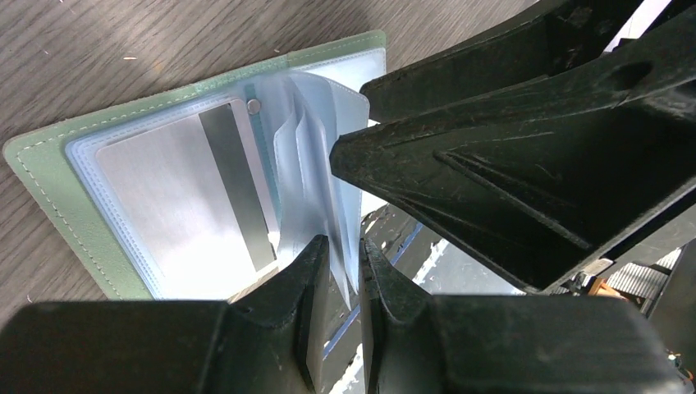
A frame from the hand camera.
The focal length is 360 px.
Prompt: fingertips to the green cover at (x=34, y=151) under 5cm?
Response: Nope.

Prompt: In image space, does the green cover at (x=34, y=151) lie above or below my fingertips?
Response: Above.

